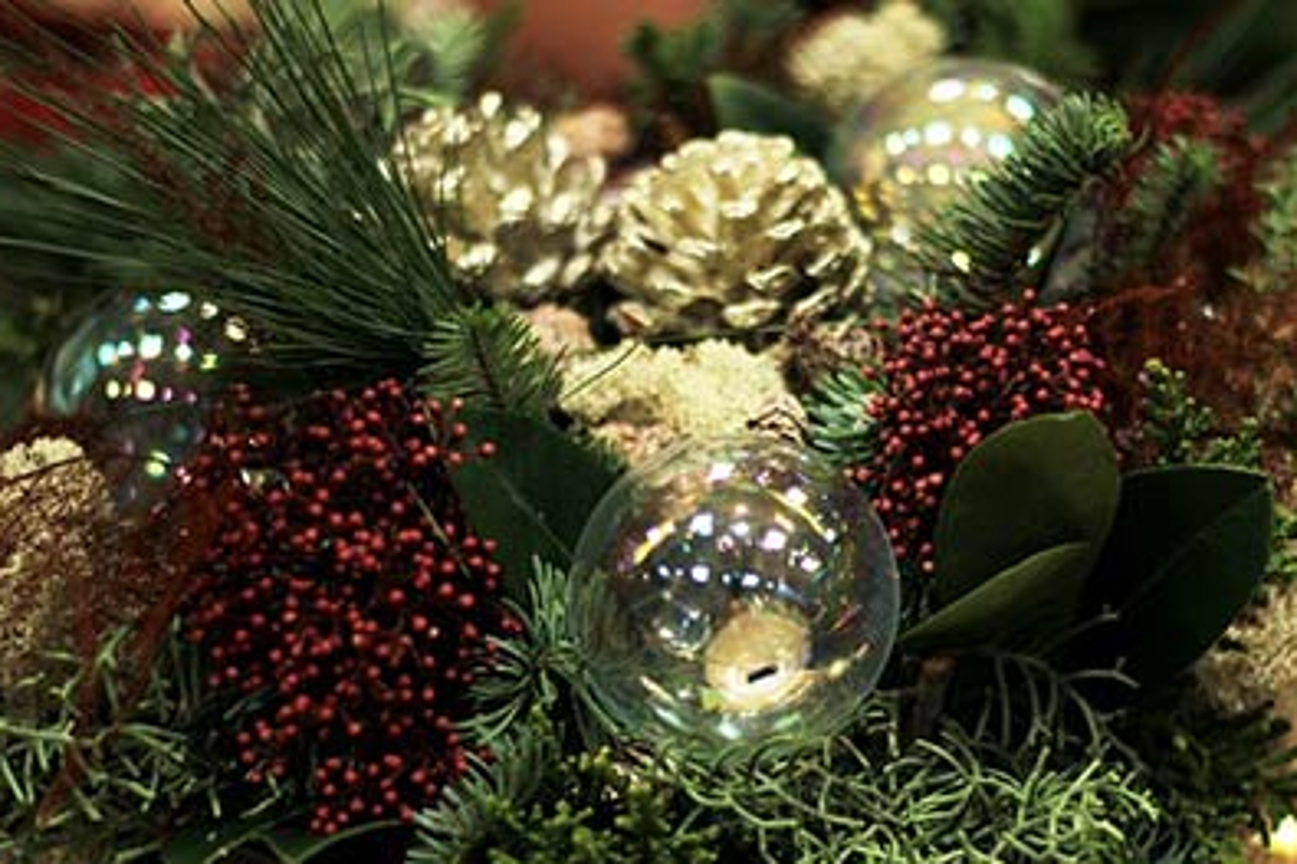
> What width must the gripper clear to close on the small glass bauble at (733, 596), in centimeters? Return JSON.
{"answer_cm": 6}
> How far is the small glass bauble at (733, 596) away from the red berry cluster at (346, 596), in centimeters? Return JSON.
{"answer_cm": 7}
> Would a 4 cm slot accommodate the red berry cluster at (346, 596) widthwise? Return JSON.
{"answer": false}
